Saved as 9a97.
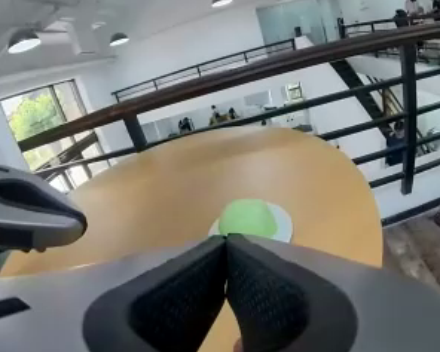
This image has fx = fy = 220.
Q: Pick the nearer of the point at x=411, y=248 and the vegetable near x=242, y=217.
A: The vegetable near x=242, y=217.
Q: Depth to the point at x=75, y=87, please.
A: Around 220.2 inches.
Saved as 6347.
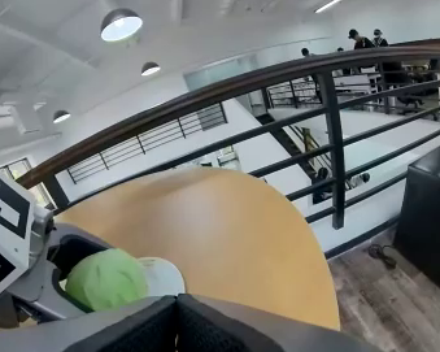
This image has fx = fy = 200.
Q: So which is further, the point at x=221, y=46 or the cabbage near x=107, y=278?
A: The point at x=221, y=46.
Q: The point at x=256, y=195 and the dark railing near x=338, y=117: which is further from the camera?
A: The dark railing near x=338, y=117.
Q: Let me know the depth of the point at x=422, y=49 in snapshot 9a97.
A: Around 118.9 inches.
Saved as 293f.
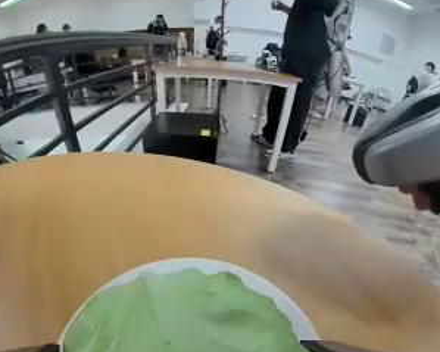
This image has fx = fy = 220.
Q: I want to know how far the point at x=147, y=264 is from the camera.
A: Around 5.2 inches.
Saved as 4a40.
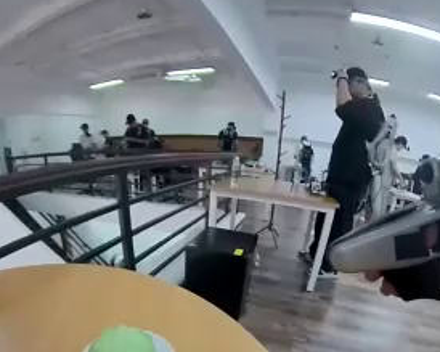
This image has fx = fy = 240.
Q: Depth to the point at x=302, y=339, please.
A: Around 49.2 inches.
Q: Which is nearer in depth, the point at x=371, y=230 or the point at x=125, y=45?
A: The point at x=371, y=230.
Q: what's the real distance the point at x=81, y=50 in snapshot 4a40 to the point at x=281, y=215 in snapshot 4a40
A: Around 228.2 inches.
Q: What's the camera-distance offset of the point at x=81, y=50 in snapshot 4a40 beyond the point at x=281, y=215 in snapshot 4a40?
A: Around 50.1 inches.
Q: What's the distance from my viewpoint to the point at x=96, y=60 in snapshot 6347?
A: Around 183.4 inches.
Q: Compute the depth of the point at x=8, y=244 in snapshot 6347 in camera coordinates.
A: Around 3.1 inches.
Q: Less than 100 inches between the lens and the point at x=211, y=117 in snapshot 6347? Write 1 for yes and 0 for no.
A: 0
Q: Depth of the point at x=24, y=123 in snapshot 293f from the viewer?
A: Around 121.6 inches.
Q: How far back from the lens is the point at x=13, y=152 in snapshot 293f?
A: Around 129.4 inches.
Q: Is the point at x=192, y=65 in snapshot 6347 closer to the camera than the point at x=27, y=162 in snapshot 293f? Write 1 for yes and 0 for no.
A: 0
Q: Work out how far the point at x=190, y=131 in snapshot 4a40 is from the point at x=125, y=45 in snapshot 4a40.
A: Around 103.7 inches.
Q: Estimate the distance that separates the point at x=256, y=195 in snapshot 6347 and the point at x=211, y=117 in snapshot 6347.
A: Around 246.7 inches.
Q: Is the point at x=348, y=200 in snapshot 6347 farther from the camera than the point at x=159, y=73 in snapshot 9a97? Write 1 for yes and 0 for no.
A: 0
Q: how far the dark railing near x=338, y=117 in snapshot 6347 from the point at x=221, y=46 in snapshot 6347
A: Around 244.6 inches.
